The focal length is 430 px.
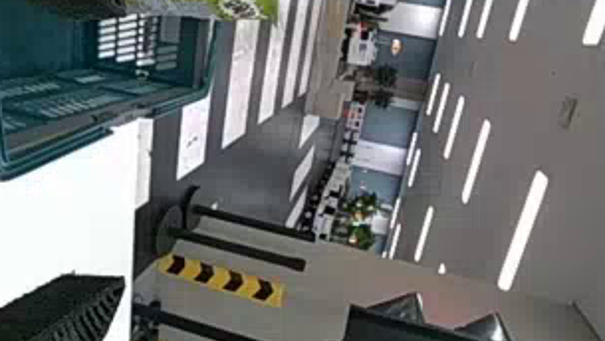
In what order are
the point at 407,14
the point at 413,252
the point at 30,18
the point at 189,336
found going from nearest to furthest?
the point at 30,18, the point at 189,336, the point at 413,252, the point at 407,14

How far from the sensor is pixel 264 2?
0.403 meters

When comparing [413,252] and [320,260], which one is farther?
[413,252]

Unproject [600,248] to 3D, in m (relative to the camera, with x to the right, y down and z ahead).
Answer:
(1.935, 0.507, 2.878)

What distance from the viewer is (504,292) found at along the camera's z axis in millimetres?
3029

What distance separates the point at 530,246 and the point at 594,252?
100.3cm

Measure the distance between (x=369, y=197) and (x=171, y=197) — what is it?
29.187ft

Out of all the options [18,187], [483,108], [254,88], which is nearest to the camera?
[18,187]

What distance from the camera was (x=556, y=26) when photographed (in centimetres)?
437.7

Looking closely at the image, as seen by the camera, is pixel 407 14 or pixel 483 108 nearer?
pixel 483 108

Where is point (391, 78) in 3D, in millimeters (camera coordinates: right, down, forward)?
(2937, -3067, 14182)

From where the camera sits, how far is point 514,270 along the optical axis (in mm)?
4130

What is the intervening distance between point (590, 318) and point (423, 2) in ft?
41.354

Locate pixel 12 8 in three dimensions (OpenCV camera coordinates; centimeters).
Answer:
(-26.8, -15.0, 37.8)

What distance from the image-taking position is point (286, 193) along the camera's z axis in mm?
6957

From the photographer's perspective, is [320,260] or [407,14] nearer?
[320,260]

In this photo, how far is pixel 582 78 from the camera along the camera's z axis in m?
3.594

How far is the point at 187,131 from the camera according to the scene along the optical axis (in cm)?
265.2

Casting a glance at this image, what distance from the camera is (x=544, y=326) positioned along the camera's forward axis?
8.940ft

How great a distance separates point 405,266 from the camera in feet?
10.360

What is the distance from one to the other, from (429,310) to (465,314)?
22.7 centimetres

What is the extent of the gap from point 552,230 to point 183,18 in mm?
3836

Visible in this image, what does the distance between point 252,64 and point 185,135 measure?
4.002ft
